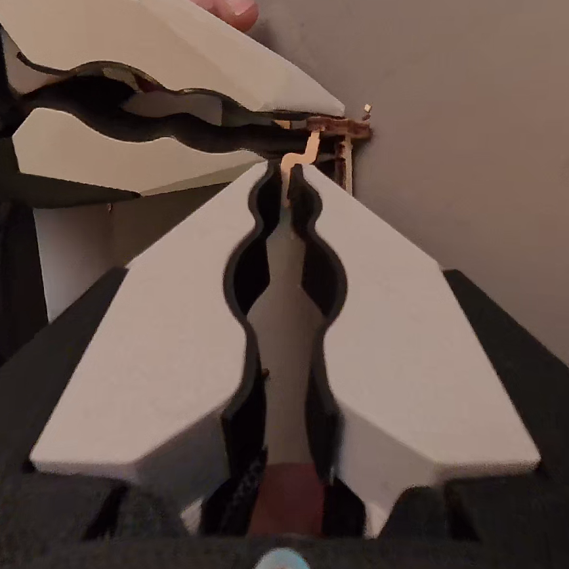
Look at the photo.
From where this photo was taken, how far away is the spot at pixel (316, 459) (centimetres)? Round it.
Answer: 16 cm
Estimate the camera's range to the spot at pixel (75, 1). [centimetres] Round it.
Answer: 13 cm
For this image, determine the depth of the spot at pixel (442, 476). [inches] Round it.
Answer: 3 in
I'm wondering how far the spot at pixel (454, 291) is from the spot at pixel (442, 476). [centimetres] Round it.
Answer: 3 cm
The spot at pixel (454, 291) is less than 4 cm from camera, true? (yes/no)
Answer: no
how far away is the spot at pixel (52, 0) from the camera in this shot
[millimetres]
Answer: 133 mm
